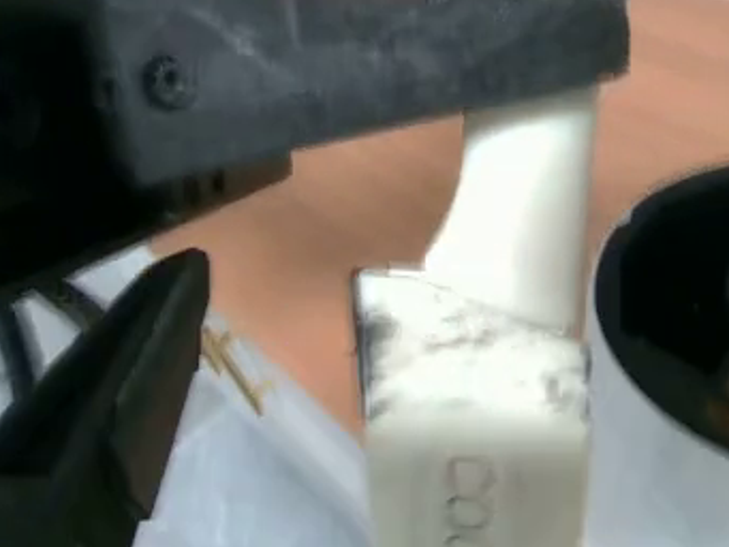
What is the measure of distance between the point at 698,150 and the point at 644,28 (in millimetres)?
200

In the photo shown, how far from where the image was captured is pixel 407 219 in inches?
24.54

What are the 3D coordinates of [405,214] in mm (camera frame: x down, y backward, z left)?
(-53, -626, -37)

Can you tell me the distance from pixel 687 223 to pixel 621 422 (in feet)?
0.28

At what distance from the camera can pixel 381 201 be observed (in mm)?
645

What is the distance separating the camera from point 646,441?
0.799 ft

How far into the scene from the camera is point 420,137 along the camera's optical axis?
0.69 metres

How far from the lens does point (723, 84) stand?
24.95 inches

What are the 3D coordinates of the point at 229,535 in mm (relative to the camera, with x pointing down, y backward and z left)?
(516, -1394, 262)

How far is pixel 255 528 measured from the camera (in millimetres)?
1381

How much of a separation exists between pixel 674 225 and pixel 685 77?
17.87 inches

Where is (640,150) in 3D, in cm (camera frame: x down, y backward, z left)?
(-10.8, -59.7, -24.2)

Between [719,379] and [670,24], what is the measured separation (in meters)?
0.59

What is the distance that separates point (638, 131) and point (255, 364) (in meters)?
0.39

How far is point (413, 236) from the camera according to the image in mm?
602

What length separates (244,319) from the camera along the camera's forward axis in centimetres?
59.0

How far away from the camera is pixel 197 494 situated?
147.7cm
